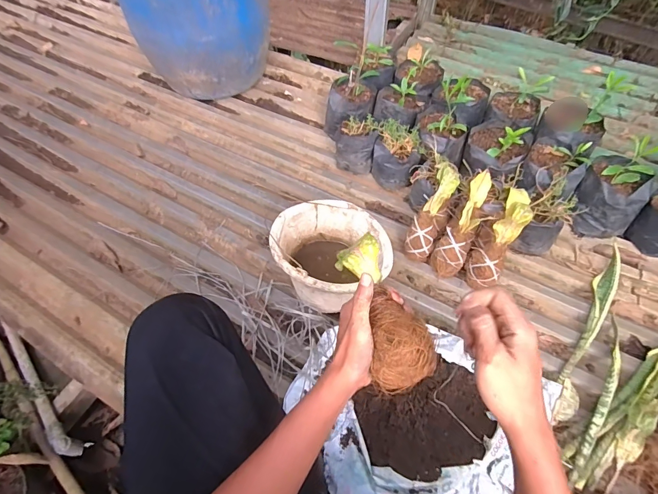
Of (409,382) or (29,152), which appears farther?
(29,152)

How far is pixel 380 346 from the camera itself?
40.9cm

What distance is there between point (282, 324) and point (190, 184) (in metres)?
0.541

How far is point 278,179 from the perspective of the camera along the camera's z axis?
1106 millimetres

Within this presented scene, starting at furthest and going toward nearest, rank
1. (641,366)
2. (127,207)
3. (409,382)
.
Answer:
(127,207)
(641,366)
(409,382)

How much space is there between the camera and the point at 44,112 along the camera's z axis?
4.155ft

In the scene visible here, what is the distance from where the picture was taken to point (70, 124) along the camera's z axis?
123.3 cm

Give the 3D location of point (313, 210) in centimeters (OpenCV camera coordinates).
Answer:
(-3.5, -8.3, 84.3)

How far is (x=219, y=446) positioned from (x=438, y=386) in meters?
0.414

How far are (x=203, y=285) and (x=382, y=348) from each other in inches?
24.62

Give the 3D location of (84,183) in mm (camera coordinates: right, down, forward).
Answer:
(-728, -188, 1107)

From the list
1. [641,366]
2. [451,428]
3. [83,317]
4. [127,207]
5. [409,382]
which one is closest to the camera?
[409,382]

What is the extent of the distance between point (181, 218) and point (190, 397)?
69.0 centimetres

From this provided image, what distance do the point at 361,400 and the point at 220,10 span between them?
110.2 cm

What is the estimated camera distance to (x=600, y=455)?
25.71 inches

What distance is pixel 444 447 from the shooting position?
2.117 feet

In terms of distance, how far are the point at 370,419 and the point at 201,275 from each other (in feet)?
1.711

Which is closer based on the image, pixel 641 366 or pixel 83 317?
pixel 641 366

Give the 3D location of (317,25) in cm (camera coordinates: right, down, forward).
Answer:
(-5.1, -95.3, 160.6)

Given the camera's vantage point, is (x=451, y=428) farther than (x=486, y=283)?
No

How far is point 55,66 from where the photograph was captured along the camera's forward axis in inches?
56.06

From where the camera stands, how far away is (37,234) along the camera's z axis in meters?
0.993

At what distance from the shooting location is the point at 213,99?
4.308ft
